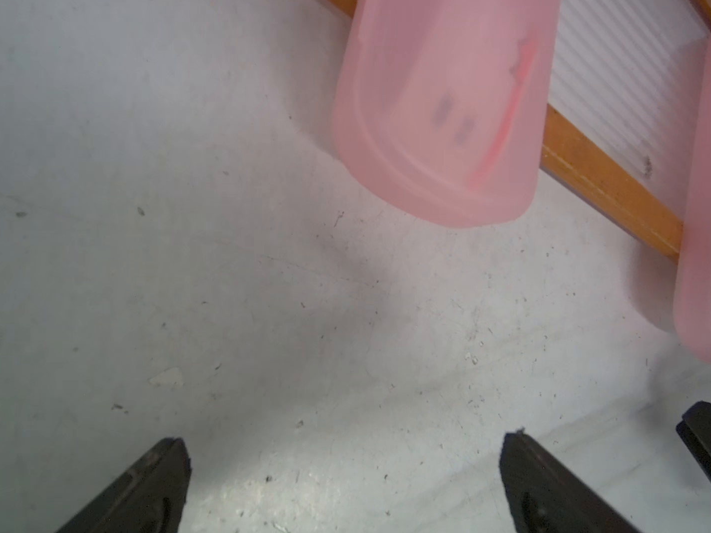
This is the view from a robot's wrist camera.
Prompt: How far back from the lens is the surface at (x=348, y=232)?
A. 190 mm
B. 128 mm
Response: B

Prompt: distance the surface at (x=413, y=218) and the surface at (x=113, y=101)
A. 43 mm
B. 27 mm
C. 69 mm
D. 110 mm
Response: D

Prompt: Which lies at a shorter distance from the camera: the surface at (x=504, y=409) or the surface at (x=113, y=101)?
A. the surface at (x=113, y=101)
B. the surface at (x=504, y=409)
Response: A

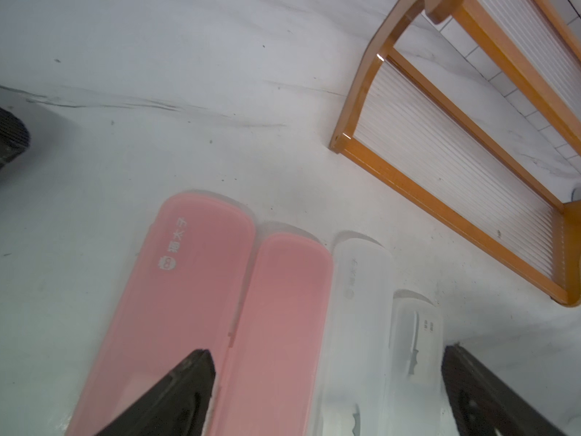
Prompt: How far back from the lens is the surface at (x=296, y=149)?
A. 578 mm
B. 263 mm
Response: B

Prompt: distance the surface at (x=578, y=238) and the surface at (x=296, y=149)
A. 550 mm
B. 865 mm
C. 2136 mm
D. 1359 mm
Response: A

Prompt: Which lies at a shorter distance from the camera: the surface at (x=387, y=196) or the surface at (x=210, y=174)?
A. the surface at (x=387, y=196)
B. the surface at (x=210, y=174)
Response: B

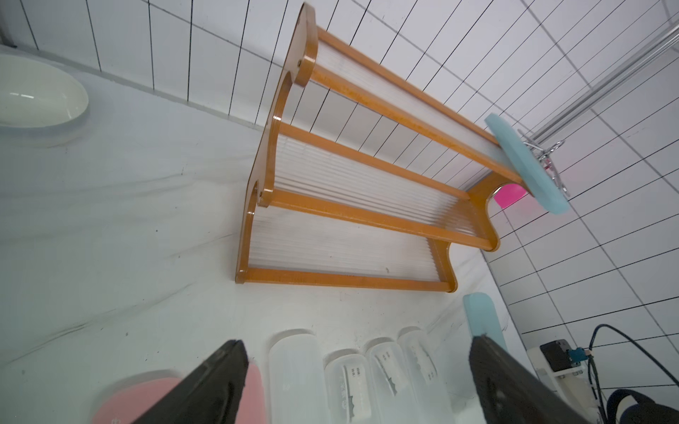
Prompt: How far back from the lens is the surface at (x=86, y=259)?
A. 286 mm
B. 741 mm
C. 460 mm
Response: A

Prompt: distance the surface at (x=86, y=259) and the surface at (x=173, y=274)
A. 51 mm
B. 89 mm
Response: B

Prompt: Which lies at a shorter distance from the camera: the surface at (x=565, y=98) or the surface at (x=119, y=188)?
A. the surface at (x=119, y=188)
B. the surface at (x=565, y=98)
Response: A

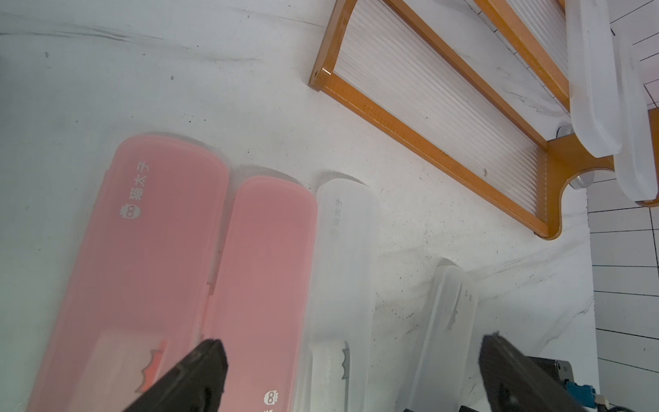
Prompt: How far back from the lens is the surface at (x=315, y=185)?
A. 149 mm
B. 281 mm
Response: B

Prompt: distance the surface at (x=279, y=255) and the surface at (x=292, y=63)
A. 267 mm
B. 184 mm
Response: B

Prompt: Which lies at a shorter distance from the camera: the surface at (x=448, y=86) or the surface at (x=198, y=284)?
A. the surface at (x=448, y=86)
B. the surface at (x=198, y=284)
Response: B

